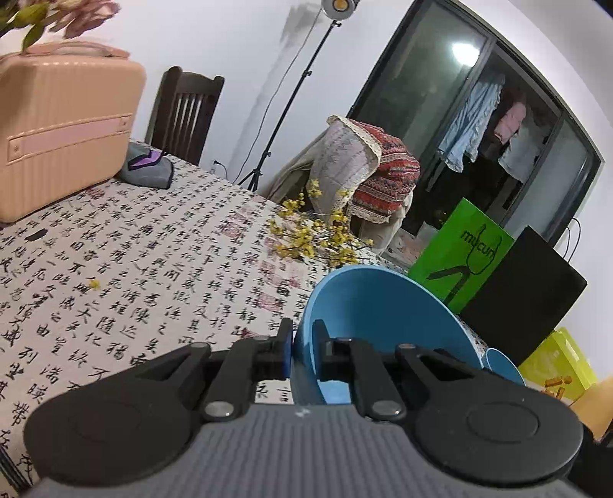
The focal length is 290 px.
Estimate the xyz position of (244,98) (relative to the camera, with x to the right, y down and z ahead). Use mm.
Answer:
(-341, -898, 1445)

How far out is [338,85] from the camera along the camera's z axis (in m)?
1.599

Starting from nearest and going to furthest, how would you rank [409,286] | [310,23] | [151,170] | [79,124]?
[409,286]
[79,124]
[151,170]
[310,23]

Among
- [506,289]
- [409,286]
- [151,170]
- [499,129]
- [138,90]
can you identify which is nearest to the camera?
[409,286]

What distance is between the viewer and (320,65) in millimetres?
1467

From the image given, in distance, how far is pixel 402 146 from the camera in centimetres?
117.8

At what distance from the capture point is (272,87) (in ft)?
5.077

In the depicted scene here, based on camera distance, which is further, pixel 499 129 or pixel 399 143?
pixel 499 129

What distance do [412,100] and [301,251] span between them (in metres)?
1.791

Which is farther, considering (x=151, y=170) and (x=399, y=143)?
(x=399, y=143)

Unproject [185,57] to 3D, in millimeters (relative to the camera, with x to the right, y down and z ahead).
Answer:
(-377, -630, 693)

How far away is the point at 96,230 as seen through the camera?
345mm

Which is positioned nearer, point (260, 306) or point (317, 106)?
point (260, 306)

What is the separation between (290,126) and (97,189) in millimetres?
1450

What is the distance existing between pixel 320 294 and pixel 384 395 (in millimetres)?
105

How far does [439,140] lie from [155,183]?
1.966 m

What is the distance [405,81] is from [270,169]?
3.818 feet

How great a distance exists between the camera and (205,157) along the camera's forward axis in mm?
1402

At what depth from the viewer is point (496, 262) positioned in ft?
2.070

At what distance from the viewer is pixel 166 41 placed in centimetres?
55.8

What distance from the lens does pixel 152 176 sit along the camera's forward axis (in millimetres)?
518

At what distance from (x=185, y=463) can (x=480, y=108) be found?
2973mm

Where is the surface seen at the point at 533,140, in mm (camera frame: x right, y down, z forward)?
(2418, -1208, 2110)
